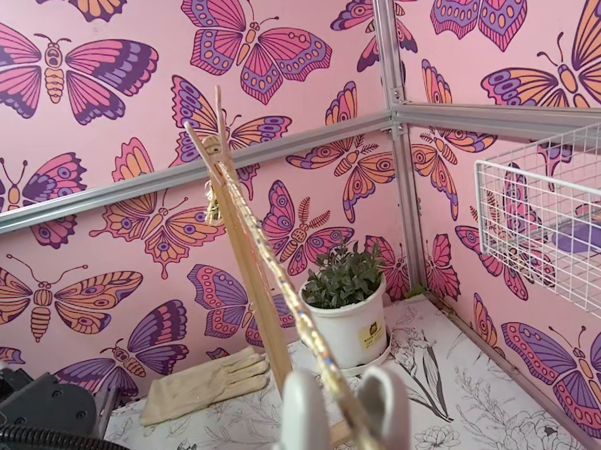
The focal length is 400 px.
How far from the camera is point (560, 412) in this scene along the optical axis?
545 millimetres

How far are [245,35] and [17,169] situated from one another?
0.46m

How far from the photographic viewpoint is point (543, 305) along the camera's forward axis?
555 millimetres

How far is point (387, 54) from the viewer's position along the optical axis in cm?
80.5

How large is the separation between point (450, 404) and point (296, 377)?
0.64m

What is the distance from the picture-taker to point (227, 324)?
903mm

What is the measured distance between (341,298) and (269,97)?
1.281ft

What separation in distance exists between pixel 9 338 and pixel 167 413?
34.1 cm

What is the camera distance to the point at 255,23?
0.77m

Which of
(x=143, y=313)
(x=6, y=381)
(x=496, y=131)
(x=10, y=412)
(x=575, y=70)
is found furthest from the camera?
(x=143, y=313)

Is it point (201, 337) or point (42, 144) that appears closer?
point (42, 144)

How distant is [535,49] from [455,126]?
150 mm

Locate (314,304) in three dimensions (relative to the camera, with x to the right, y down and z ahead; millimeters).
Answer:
(29, 137, 720)

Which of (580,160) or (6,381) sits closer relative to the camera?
(6,381)

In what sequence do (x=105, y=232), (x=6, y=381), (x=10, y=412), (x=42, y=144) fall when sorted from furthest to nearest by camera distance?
(x=105, y=232)
(x=42, y=144)
(x=6, y=381)
(x=10, y=412)

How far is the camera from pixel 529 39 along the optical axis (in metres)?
0.47

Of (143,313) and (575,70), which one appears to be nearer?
(575,70)

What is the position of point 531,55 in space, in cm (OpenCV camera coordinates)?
(28.5, -19.3, 47.5)

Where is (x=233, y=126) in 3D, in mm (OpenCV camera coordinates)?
(-125, -176, 802)

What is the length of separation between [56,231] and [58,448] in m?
0.58

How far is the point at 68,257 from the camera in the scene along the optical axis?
80.3 centimetres

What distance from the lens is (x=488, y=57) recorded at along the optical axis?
552mm

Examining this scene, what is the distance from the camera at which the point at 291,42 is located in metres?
0.79
